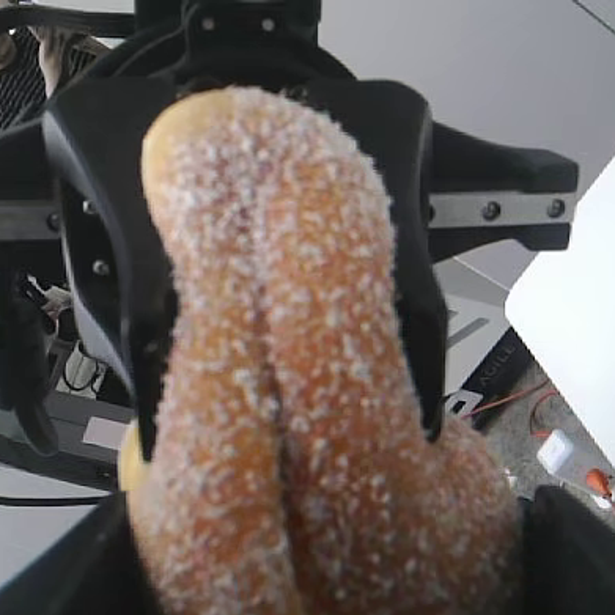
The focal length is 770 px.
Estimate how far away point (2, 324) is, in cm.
17.3
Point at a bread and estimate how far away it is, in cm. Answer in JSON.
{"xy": [304, 471], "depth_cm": 8.2}
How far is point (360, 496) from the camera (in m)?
0.08
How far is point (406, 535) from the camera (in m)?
0.09
